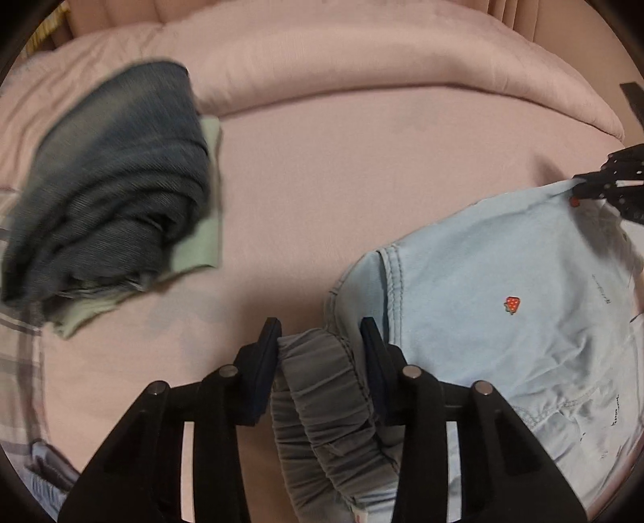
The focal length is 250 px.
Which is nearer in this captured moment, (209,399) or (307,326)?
(209,399)

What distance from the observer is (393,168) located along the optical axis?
0.580 feet

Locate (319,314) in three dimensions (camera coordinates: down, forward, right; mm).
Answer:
(29, 137, -1)

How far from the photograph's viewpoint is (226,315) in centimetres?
14.1

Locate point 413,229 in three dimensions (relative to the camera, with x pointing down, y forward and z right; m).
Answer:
(-0.021, 0.154, 0.060)

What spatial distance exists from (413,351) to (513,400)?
8.1 cm

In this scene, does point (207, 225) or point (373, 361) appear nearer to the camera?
point (373, 361)

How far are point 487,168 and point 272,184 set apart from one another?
185 millimetres

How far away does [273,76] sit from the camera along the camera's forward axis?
0.669 feet

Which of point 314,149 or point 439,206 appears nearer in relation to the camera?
point 439,206

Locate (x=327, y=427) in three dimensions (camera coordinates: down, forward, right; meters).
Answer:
(0.068, 0.086, 0.002)

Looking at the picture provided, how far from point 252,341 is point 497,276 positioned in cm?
15.8

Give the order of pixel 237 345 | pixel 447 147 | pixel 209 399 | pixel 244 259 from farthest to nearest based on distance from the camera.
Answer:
1. pixel 447 147
2. pixel 244 259
3. pixel 237 345
4. pixel 209 399

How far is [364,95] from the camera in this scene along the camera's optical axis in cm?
22.1

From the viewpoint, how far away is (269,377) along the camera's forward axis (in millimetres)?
85

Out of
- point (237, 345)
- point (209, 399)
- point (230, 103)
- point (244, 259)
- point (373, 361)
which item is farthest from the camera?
point (230, 103)

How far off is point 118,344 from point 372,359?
18.3 cm

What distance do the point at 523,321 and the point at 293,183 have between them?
0.189 meters

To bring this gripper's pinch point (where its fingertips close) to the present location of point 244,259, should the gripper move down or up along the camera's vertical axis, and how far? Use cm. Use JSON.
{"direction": "up", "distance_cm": 3.7}

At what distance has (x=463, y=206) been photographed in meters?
0.159

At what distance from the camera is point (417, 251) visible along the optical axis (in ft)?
0.437

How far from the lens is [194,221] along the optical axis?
0.159 m

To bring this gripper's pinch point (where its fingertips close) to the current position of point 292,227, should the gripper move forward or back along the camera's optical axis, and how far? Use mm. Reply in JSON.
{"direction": "forward", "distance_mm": 32}

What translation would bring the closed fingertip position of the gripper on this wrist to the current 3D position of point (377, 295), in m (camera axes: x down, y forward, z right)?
(-0.017, -0.004, 0.029)

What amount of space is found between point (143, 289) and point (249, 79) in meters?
0.223

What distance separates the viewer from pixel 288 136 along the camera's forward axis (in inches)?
7.87

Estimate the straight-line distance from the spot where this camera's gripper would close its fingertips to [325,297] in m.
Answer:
0.018
